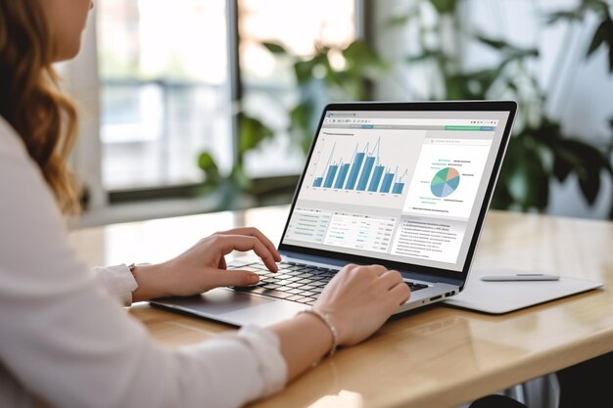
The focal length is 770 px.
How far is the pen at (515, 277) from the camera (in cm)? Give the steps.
Opposite edges: (481, 277), (560, 277)
Real span parallel to the image plane ≈ 11.9 cm
Span in the image = 560 − 481 = 79 px
Distance from the camera = focal length × real span ÷ span in the image = 770 × 11.9 ÷ 79 = 116.0 cm
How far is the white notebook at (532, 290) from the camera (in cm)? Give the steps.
Opposite edges: (442, 301), (602, 284)
Real span parallel to the image plane ≈ 22.6 cm
Span in the image = √((602 − 442)² + (301 − 284)²) = 161 px
Distance from the camera = focal length × real span ÷ span in the image = 770 × 22.6 ÷ 161 = 108.1 cm
